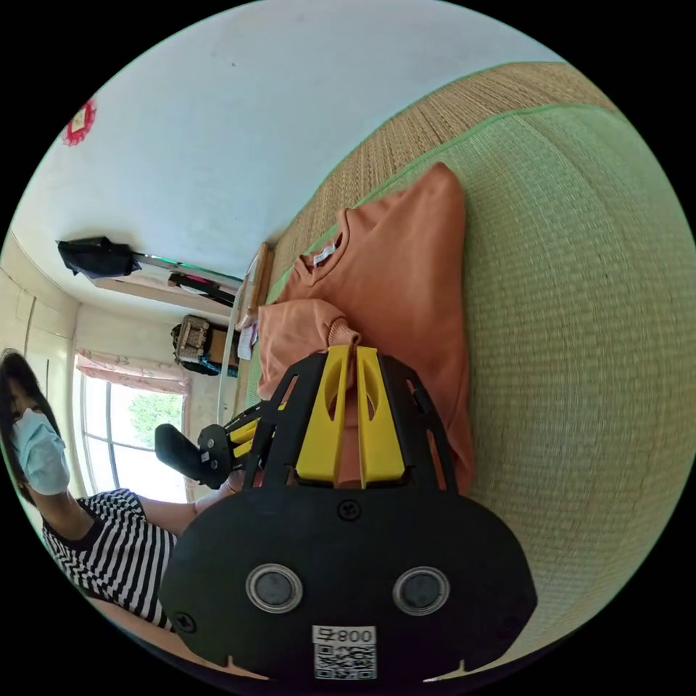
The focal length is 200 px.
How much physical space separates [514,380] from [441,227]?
137mm

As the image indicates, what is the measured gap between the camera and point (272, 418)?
0.247 feet

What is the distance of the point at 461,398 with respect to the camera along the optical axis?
13.1cm

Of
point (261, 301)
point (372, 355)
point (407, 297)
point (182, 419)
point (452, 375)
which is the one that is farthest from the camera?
point (182, 419)

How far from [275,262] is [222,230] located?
1.003 feet

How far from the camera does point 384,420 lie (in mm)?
76

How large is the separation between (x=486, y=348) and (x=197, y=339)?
8.265 ft

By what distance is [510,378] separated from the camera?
0.394 feet

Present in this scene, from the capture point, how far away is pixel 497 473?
4.36 inches

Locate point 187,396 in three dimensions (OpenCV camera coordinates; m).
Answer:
(-2.366, 0.611, 2.333)

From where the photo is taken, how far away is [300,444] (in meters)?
0.07

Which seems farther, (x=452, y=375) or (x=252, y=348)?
(x=252, y=348)

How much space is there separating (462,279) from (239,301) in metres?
1.12

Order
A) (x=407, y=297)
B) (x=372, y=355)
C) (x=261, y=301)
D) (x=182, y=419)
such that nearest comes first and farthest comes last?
(x=372, y=355) < (x=407, y=297) < (x=261, y=301) < (x=182, y=419)

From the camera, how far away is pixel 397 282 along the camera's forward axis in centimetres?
19.9

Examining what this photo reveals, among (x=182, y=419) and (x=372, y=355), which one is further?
(x=182, y=419)

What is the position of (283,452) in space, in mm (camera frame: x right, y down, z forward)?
(-24, 34, 64)

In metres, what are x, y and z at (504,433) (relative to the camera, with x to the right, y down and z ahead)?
(0.110, 0.058, 0.115)

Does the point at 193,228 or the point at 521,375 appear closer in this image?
the point at 521,375

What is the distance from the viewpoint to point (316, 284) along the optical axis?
353 mm

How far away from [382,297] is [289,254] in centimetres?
51.9

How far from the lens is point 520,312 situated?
0.12 meters

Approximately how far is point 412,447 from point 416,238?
0.590 ft
